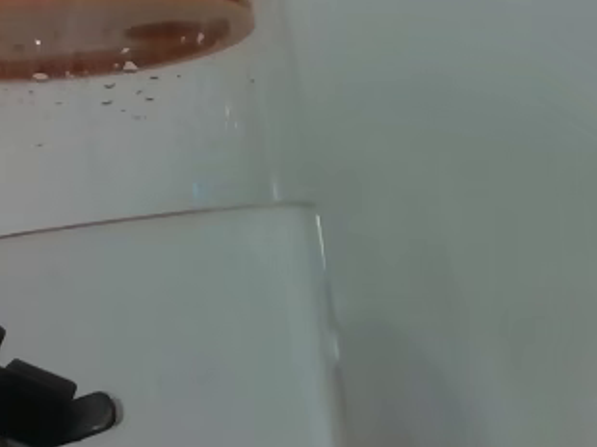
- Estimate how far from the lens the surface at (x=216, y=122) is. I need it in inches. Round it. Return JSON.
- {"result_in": 15}
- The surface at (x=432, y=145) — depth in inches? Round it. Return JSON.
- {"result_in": 19}
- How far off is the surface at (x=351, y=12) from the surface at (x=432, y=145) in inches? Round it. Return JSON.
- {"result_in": 3}
